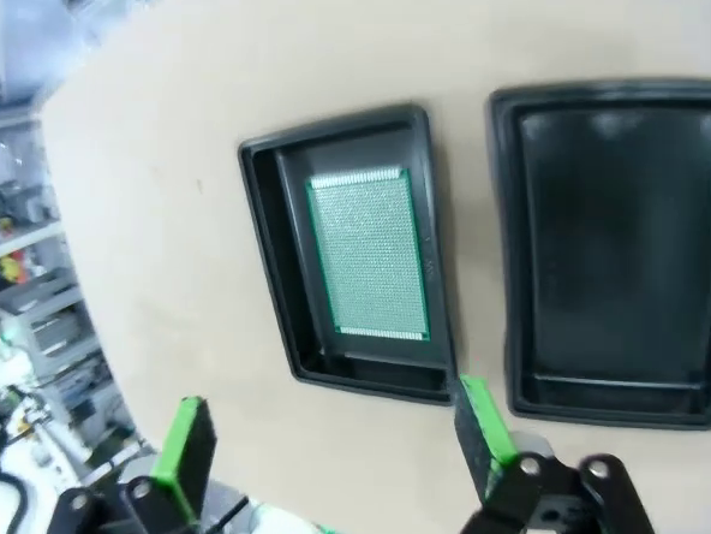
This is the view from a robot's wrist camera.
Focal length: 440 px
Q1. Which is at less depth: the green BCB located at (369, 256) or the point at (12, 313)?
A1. the green BCB located at (369, 256)

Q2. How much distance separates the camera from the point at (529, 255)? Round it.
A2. 24 cm

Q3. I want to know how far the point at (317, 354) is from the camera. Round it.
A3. 35 cm

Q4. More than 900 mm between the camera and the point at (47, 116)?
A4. no

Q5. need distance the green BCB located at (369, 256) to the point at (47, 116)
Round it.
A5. 55 cm

